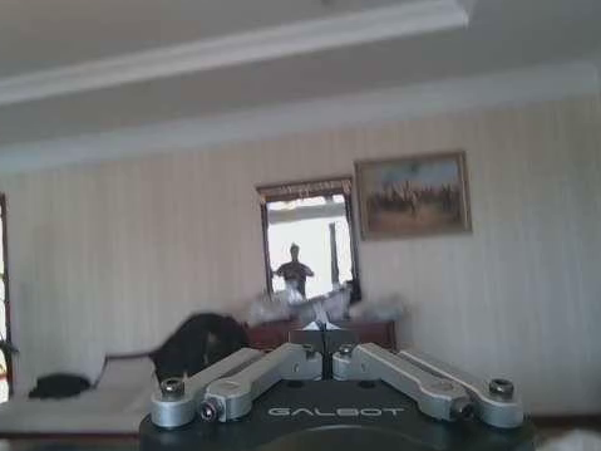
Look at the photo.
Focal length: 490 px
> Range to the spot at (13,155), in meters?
4.429 meters
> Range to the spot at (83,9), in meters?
2.447 meters
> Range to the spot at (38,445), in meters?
3.856 meters
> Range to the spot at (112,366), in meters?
3.992 meters
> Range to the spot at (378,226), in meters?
3.725 meters
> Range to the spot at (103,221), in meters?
4.199 meters
